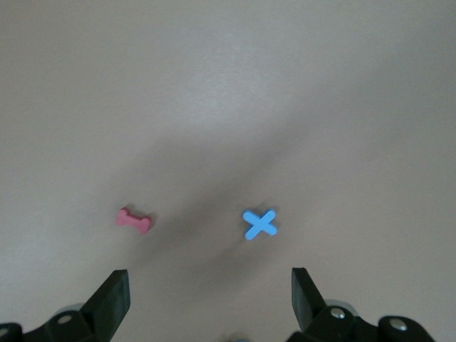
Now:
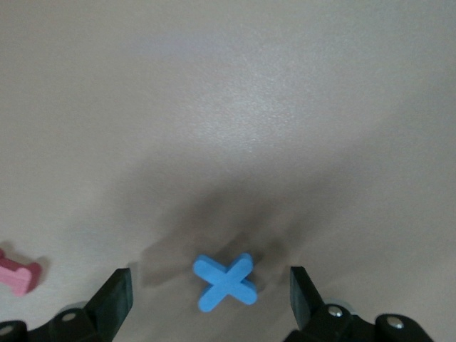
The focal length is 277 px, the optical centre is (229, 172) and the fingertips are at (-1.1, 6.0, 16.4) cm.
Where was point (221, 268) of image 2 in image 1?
[257, 216]
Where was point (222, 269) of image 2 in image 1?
[258, 217]
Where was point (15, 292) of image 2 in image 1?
[140, 231]
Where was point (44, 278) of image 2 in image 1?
[153, 225]
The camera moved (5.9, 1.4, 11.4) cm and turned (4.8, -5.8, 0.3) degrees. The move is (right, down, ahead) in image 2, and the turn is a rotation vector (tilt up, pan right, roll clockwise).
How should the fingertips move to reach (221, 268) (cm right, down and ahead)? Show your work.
In image 1: (257, 216)
Lens distortion: small
Without the rotation = (257, 216) rotated by (-4.8, 5.8, -0.3) degrees = (287, 241)
Parallax in x = 287 - 221 = 66 px
Pixels from centre = 287 - 229 = 58 px
Depth = (focal length * move right - pixels from centre * move ahead) / parallax = (277 * 5.9 - 58 * 11.4) / 66 = (1634.3 - 661.2) / 66 = 973.1 / 66 = 14.7 cm
Right of the camera = (x - centre x) * depth / focal length = (221 - 229) * 14.7 / 277 = -0.4 cm
Down from the camera = (y - centre y) * depth / focal length = (268 - 172) * 14.7 / 277 = 5.1 cm
Offset = (right, down, depth) - fingertips = (-0.4, 5.1, 14.7) - (-1.1, 6.0, 16.4) = (0.7, -0.9, -1.7) cm
Between the fingers? yes
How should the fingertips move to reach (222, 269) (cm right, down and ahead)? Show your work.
In image 1: (258, 217)
Lens distortion: small
Without the rotation = (258, 217) rotated by (-4.8, 5.8, -0.3) degrees = (288, 242)
Parallax in x = 288 - 222 = 66 px
Pixels from centre = 288 - 229 = 59 px
Depth = (focal length * move right - pixels from centre * move ahead) / parallax = (277 * 5.9 - 59 * 11.4) / 66 = (1634.3 - 672.6) / 66 = 961.7 / 66 = 14.6 cm
Right of the camera = (x - centre x) * depth / focal length = (222 - 229) * 14.6 / 277 = -0.4 cm
Down from the camera = (y - centre y) * depth / focal length = (269 - 172) * 14.6 / 277 = 5.1 cm
Offset = (right, down, depth) - fingertips = (-0.4, 5.1, 14.6) - (-1.1, 6.0, 16.4) = (0.7, -0.9, -1.8) cm
Between the fingers? maybe
